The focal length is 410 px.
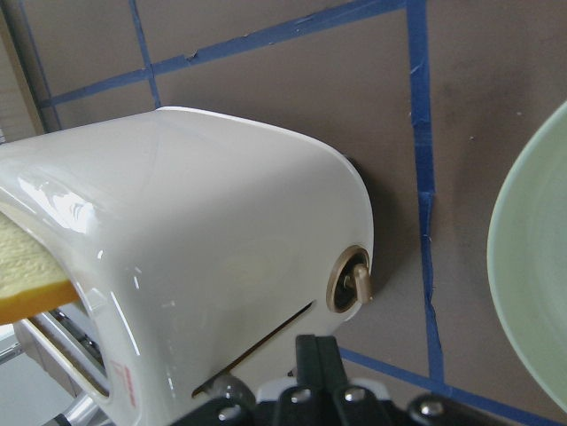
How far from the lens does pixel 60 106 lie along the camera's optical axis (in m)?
0.51

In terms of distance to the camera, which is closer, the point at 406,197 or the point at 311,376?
the point at 311,376

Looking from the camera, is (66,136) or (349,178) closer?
(349,178)

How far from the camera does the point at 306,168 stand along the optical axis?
8.72 inches

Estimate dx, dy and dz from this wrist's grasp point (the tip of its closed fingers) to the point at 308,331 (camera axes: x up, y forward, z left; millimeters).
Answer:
(-4, 57, 0)

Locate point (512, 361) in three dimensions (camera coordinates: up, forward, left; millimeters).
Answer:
(-86, 232, -128)

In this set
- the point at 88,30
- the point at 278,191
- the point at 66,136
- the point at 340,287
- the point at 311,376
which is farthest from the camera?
the point at 88,30

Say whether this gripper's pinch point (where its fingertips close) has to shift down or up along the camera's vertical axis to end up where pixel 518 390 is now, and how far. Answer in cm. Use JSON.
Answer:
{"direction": "down", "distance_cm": 4.4}

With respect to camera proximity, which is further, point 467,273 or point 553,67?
point 467,273

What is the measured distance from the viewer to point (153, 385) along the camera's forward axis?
0.513ft

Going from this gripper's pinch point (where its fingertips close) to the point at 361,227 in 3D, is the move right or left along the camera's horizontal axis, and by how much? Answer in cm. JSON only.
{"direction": "right", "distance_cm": 3.1}

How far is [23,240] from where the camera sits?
0.20m

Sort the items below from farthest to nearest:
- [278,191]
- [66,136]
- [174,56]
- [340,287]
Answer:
[174,56], [66,136], [340,287], [278,191]

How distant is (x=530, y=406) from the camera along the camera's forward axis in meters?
0.23

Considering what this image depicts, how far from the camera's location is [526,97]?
0.18 metres

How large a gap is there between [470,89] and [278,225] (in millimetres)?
113

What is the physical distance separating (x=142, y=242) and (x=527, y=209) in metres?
0.17

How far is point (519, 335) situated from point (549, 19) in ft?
0.47

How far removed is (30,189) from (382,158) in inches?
7.26

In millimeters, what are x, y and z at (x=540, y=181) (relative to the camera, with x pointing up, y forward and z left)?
(12, 176, -109)

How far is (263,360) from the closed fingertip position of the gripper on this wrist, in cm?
3.9

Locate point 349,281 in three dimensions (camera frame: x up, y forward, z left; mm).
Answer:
(-39, 226, -34)

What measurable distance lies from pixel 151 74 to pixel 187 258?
0.26 m

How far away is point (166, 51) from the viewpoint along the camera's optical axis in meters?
0.34

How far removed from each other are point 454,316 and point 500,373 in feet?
0.13

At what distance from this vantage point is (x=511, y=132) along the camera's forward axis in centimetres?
19.2

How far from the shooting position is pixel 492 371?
24.3 cm
